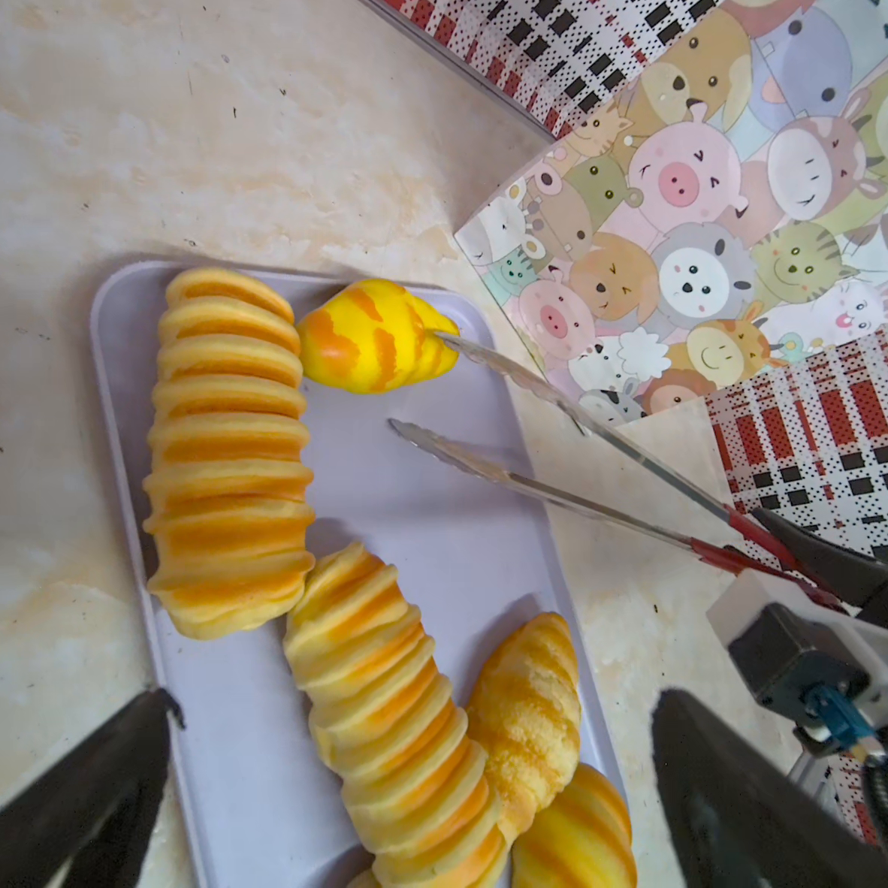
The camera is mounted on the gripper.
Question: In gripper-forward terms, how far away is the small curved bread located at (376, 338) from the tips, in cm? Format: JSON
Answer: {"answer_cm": 20.2}

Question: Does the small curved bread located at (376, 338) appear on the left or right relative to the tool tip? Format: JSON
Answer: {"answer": "left"}

